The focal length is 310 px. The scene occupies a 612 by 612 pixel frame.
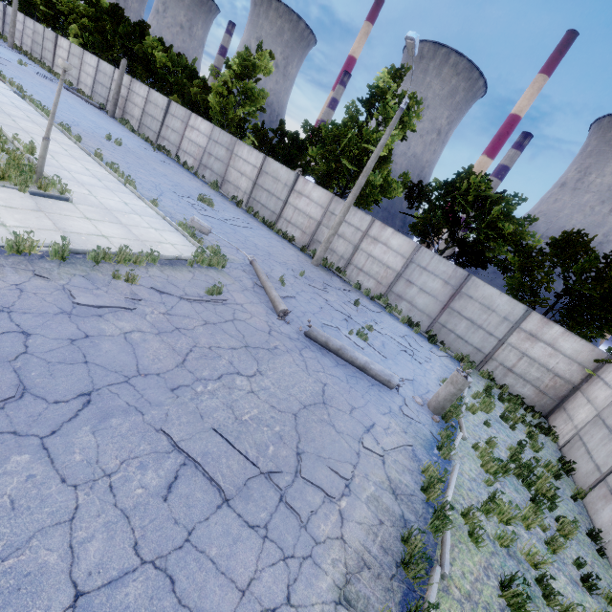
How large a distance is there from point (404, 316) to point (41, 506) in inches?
588

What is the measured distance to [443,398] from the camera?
28.2 feet

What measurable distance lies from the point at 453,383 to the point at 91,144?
19.7 meters

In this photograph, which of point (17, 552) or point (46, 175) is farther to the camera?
point (46, 175)

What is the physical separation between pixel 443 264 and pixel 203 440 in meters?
14.7

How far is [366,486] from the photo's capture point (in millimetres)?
5273

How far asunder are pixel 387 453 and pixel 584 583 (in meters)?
4.12

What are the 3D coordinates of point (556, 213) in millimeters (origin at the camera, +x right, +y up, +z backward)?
(54343, 20054, -66500)

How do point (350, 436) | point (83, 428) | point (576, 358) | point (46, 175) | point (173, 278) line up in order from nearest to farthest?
point (83, 428) → point (350, 436) → point (173, 278) → point (46, 175) → point (576, 358)

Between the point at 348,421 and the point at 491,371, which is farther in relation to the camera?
the point at 491,371

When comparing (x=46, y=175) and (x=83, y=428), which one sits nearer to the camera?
(x=83, y=428)

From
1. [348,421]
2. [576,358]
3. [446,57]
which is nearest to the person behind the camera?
[348,421]

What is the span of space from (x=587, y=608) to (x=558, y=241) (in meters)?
16.6

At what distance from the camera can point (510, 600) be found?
463 cm

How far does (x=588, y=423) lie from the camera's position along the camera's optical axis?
35.6 ft

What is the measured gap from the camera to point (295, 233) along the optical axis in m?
19.6

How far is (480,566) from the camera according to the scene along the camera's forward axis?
500 cm

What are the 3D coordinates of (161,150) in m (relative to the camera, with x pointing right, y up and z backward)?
(-11.52, 12.35, -24.33)

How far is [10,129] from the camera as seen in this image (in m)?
11.7

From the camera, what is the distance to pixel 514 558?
553cm

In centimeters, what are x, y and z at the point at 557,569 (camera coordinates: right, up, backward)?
(482, -504, -585)

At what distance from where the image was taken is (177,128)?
24500mm

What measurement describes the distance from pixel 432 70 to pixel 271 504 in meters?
97.2
